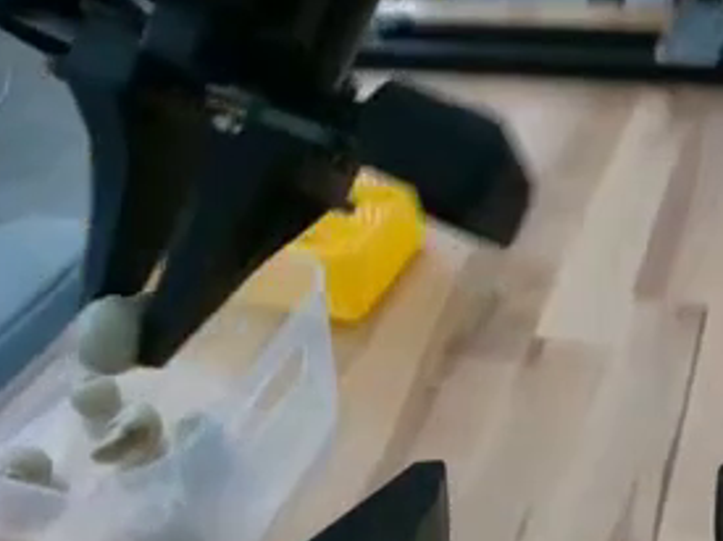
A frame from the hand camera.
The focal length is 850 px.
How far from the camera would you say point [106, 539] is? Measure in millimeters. 356 millimeters.
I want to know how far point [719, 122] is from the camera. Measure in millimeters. 605 millimeters.
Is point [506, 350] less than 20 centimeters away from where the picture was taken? No.
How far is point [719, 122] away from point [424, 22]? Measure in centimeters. 31.6 centimeters.
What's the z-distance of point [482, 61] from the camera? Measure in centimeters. 73.4 centimeters.
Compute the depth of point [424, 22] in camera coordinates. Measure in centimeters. 81.8 centimeters.
